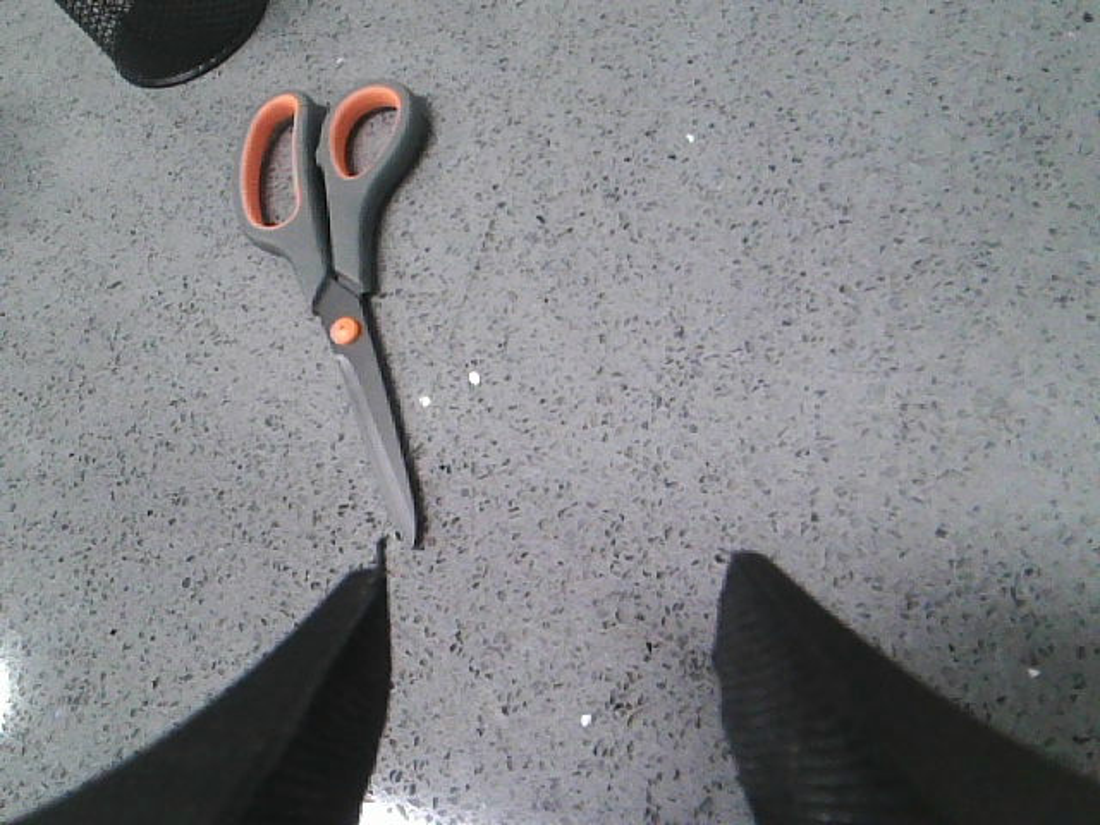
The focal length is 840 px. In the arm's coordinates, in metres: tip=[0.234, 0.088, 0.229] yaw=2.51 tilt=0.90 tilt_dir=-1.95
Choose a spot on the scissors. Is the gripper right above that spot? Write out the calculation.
Scissors: pixel (330, 231)
Where the gripper would land: (700, 724)
Error right in the picture ≈ -0.112 m
Error up in the picture ≈ 0.176 m
Picture right, in the arm's axes = (cos(yaw), sin(yaw)) = (cos(2.51), sin(2.51)) = (-0.807, 0.590)
Picture up, in the arm's axes = (-sin(yaw), cos(yaw)) = (-0.590, -0.807)
Move = error right * picture right + error up * picture up = -0.112 * (-0.807, 0.590) + 0.176 * (-0.590, -0.807) = (-0.013, -0.208) m
Target = tip + move = (0.234, 0.088) + (-0.013, -0.208) = (0.221, -0.120) m
Length of the move = sqrt((-0.013)^2 + (-0.208)^2) = 0.208 m
Lined up (within 0.02 m)? 0.208 >= 0.02, so no
